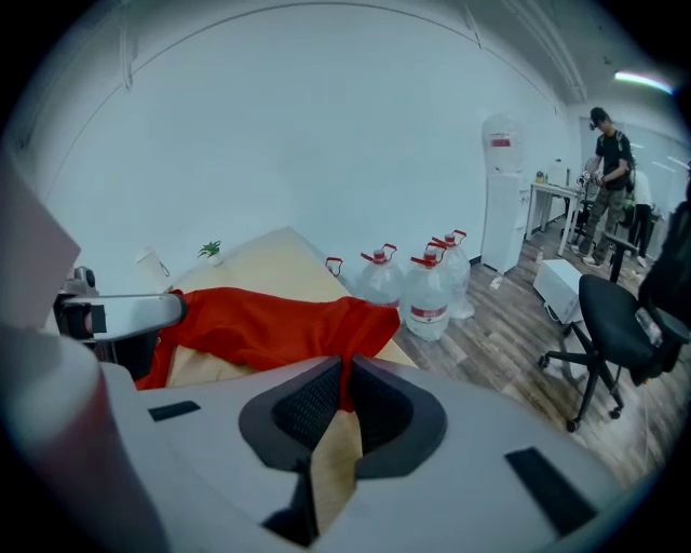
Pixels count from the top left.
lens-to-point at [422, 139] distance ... 76.3cm
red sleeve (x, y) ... [282, 323]
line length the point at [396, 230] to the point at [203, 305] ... 100.5cm
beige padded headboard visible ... no
